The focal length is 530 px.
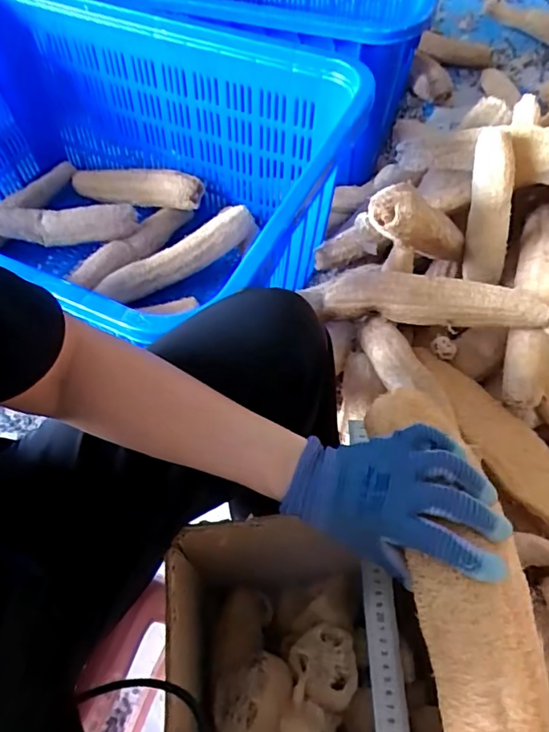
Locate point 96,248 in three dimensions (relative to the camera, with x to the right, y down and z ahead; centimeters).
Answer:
(-36.7, -24.2, 108.6)

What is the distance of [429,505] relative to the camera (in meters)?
0.35

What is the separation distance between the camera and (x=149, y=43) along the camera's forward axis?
0.92 m

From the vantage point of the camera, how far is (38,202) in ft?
3.77

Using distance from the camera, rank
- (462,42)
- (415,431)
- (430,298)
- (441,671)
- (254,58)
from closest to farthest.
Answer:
(441,671)
(415,431)
(430,298)
(254,58)
(462,42)

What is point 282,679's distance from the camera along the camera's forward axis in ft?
1.82

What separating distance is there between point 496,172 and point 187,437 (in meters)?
0.66

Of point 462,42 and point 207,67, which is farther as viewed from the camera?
point 462,42

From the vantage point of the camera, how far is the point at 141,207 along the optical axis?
1.12m

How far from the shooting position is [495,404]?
0.77 metres

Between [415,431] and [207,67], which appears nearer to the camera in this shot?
[415,431]

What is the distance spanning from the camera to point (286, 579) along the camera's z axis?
0.71m

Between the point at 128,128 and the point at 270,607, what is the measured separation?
0.94m

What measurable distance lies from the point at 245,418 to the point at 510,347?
49.7cm

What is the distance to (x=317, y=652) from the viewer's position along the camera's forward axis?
59.4cm

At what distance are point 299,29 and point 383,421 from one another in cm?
73.3

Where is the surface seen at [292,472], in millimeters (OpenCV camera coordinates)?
(14, 83, 412)

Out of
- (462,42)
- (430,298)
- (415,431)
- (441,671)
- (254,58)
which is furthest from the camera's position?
(462,42)

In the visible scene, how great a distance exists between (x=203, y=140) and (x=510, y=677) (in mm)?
987

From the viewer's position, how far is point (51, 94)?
1.12 meters

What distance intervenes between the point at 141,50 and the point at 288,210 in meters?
0.53

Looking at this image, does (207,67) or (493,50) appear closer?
(207,67)

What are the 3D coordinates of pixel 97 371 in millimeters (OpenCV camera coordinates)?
(-134, 4, 398)
